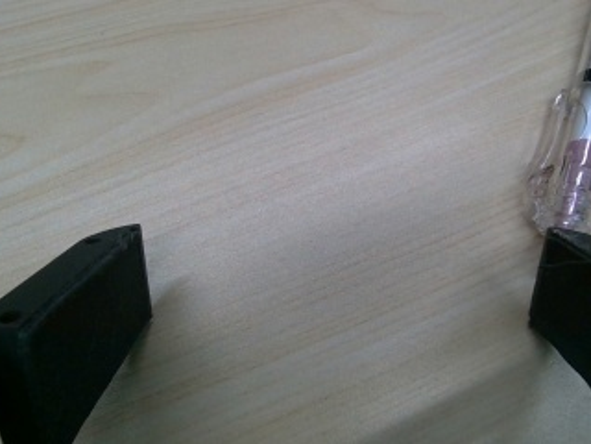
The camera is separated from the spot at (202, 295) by 10.1 centimeters.
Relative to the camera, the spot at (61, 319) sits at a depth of 6.1 centimeters.
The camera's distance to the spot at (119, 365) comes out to 7.6 centimeters.
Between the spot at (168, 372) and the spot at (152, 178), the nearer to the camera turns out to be the spot at (168, 372).
